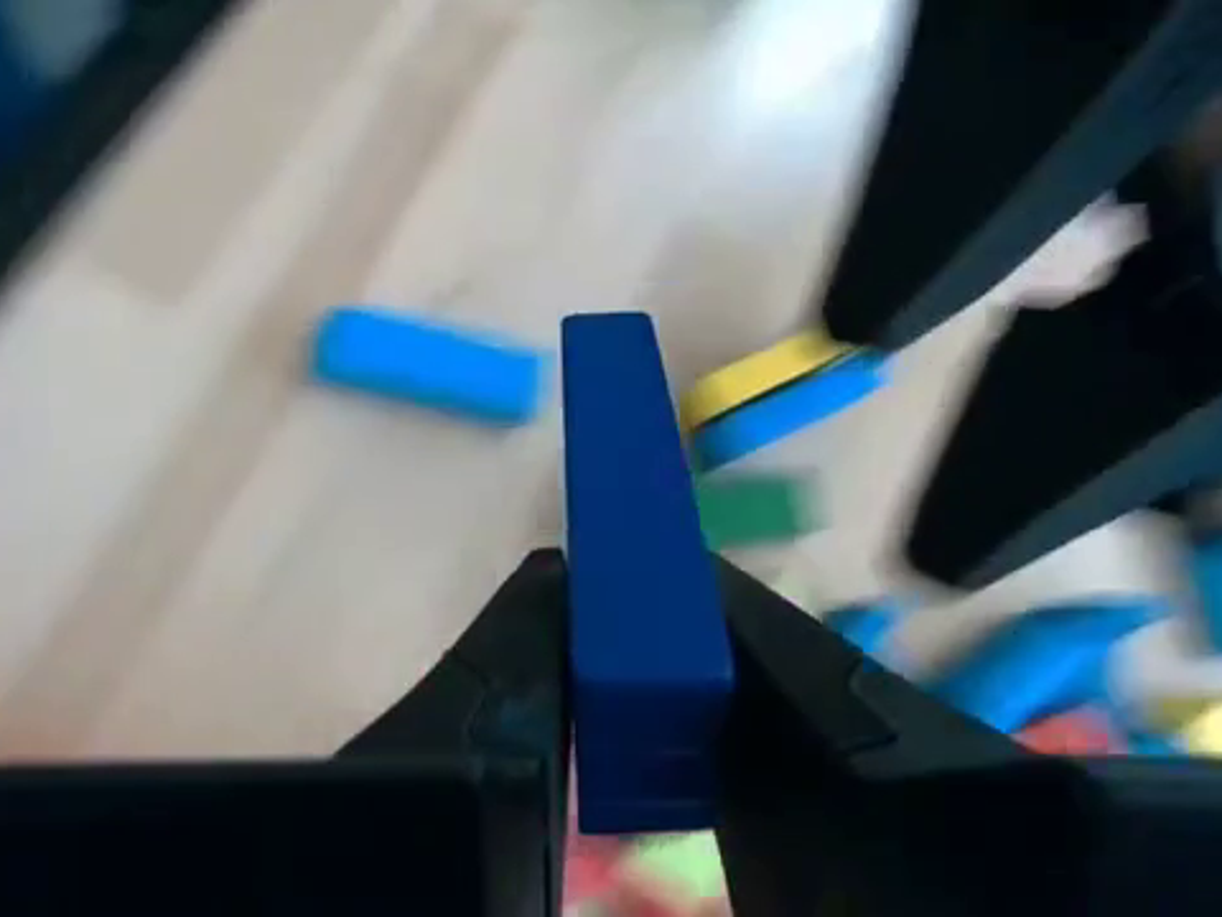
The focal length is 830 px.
the green block located at <754, 508> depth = 0.30 metres
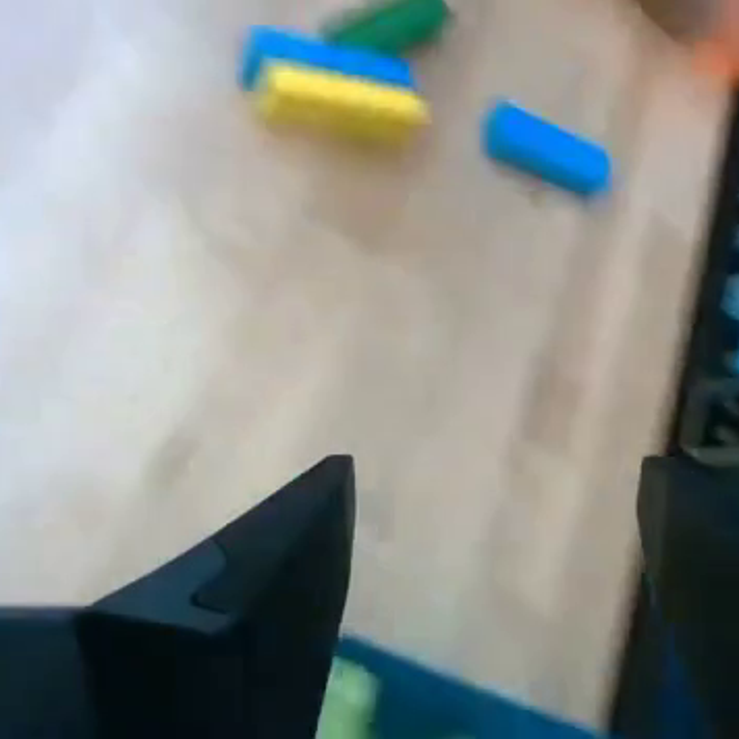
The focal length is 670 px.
the yellow cube depth = 0.30 metres
